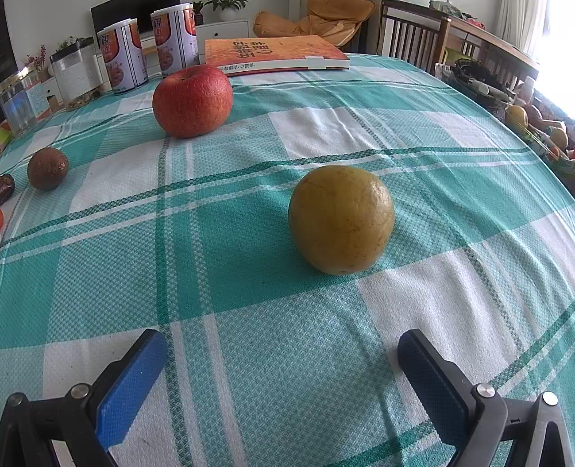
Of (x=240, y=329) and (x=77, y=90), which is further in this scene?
(x=77, y=90)

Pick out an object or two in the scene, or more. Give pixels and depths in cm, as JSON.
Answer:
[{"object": "yellow fruit", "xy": [341, 219], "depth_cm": 10.4}]

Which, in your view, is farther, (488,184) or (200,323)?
(488,184)

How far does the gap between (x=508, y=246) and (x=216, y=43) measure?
1.565ft

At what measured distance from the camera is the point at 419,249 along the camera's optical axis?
0.457 ft

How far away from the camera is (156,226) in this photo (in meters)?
0.15

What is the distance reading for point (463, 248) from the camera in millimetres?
141

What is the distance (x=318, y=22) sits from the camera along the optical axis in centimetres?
152.3

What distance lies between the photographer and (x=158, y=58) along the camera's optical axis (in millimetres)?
334

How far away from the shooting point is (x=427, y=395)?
74 mm

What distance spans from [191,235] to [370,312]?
0.332 ft

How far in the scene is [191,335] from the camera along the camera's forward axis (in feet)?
0.35

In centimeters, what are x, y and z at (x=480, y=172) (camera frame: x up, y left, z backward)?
(5.8, -17.2, -19.6)

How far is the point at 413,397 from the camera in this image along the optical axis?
0.294 ft

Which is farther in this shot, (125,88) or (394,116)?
(125,88)

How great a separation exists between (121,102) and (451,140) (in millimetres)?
408

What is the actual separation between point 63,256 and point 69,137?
221 mm

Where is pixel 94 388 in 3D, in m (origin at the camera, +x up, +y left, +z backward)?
(-0.046, 0.060, -0.058)
